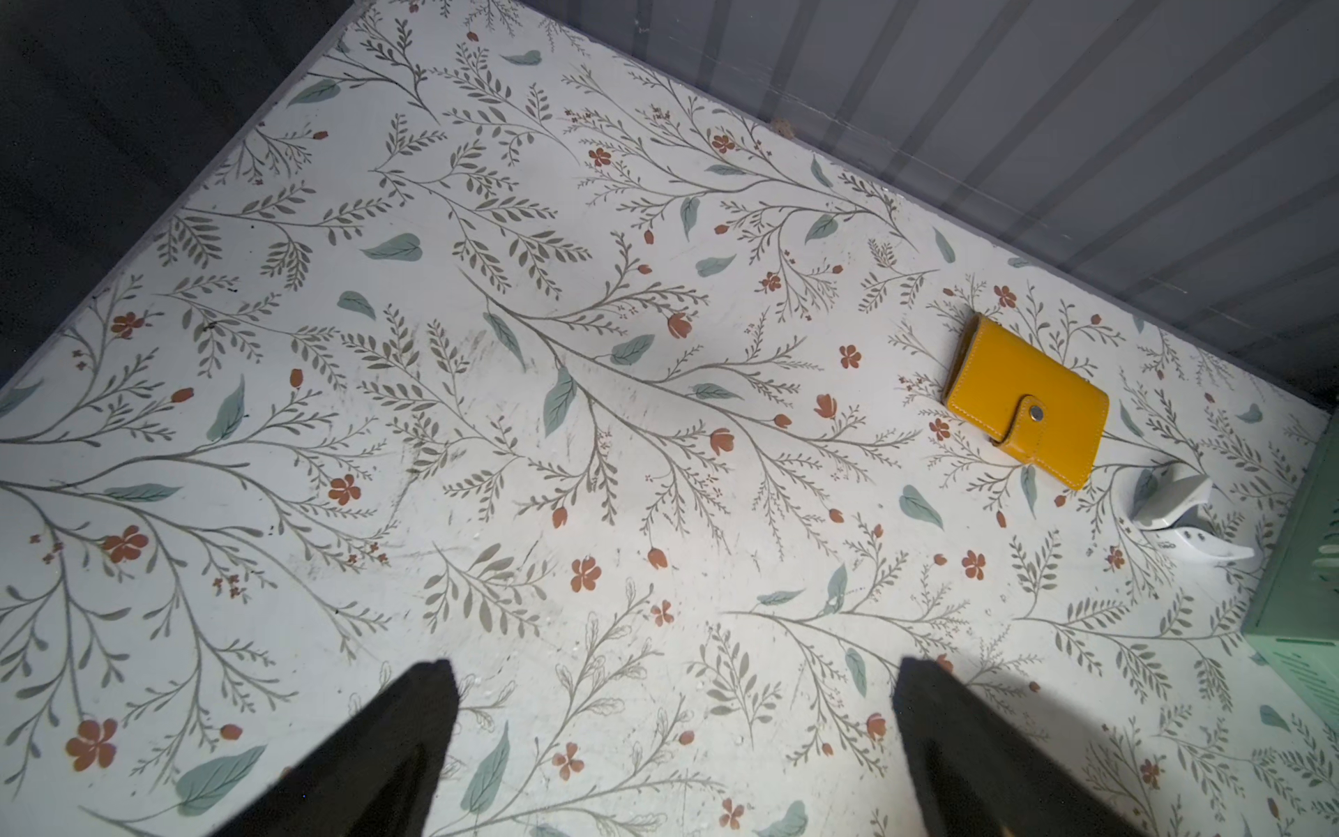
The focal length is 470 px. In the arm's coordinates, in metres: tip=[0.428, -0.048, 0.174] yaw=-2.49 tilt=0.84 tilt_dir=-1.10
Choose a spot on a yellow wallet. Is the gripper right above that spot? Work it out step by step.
Yellow wallet: pixel (1011, 390)
Spot straight below the gripper: (608, 635)
Gap right in the image ≈ 0.257 m
Gap up in the image ≈ 0.136 m
Image right, in the arm's axes = (cos(yaw), sin(yaw)) = (cos(-2.49), sin(-2.49)) = (-0.795, -0.606)
Image up, in the arm's axes = (-sin(yaw), cos(yaw)) = (0.606, -0.795)
Move = gap right × image right + gap up × image up = 0.257 × (-0.795, -0.606) + 0.136 × (0.606, -0.795) = (-0.122, -0.264) m
Goal = tip + move = (0.428, -0.048) + (-0.122, -0.264) = (0.306, -0.312) m
Length of the move = √((-0.122)² + (-0.264)²) = 0.291 m
Lined up (within 0.02 m)? 0.291 ≥ 0.02, so no
